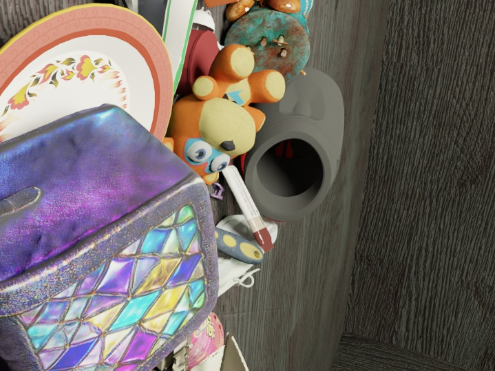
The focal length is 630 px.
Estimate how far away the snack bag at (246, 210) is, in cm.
100.4
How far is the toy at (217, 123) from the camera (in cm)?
71.9
